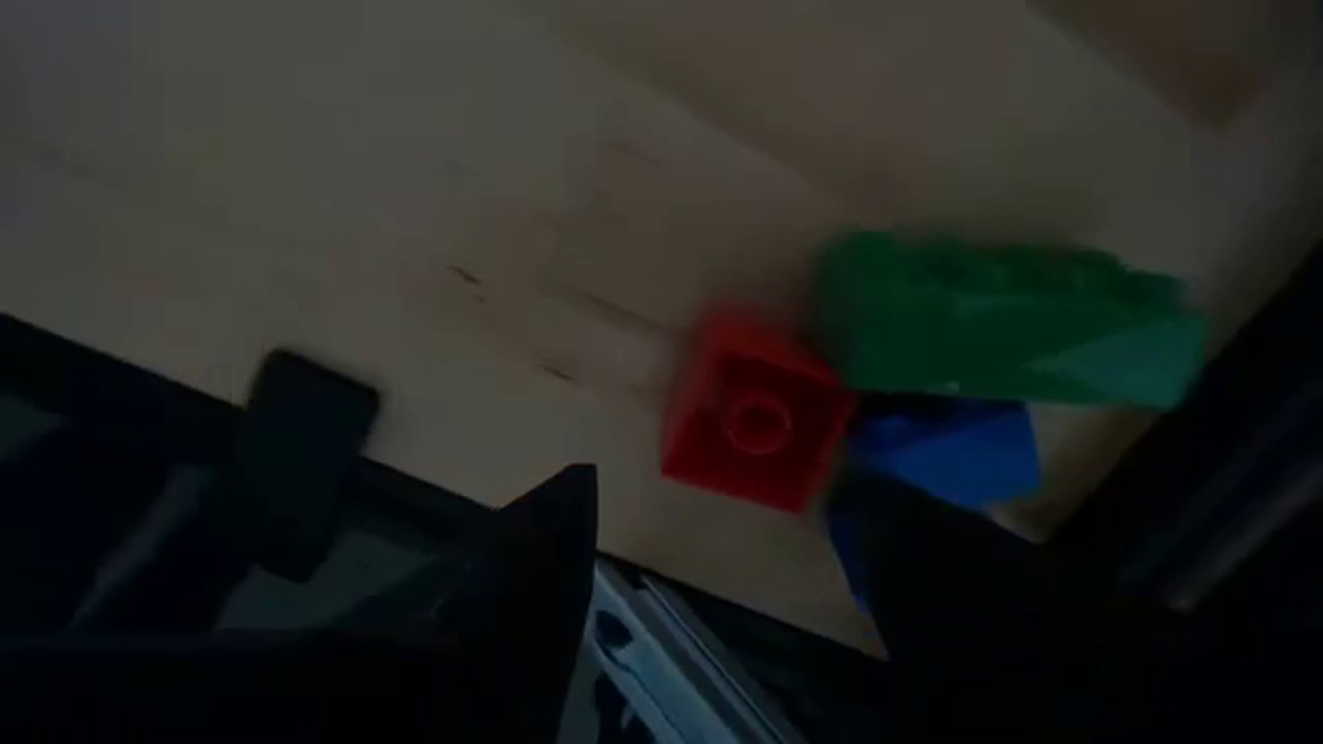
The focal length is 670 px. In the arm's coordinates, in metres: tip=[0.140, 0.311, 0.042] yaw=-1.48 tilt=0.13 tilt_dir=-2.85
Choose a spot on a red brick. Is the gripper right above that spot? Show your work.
Red brick: at (755, 422)
Going straight down, the gripper lands at: (718, 413)
Offset right in the image ≈ 0.008 m
Offset up in the image ≈ -0.003 m
Image right, in the arm's axes = (cos(yaw), sin(yaw)) = (cos(-1.48), sin(-1.48)) = (0.091, -0.996)
Image up, in the arm's axes = (-sin(yaw), cos(yaw)) = (0.996, 0.091)
Move = offset right · image right + offset up · image up = 0.008 · (0.091, -0.996) + (-0.003) · (0.996, 0.091) = (-0.002, -0.008) m
Target = tip + move = (0.140, 0.311) + (-0.002, -0.008) = (0.138, 0.303) m
Distance to move = √((-0.002)² + (-0.008)²) = 0.008 m
Lined up (within 0.02 m)? 0.008 < 0.02, so yes
